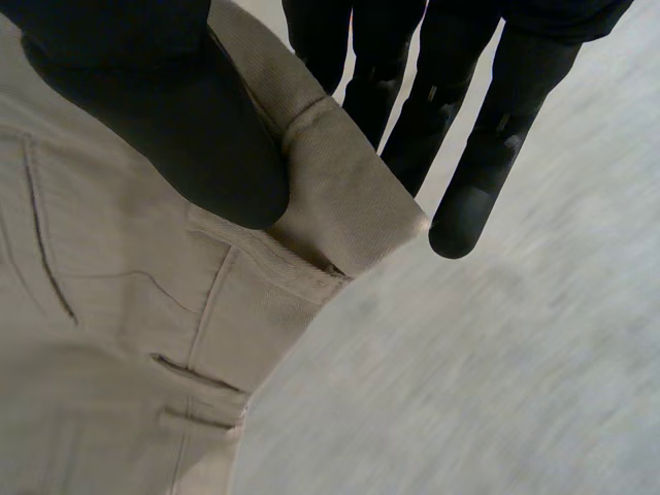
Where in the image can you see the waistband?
(339, 207)

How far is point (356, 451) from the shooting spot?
1.508 ft

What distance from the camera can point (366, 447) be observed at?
1.509 ft

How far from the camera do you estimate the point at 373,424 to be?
0.462 metres
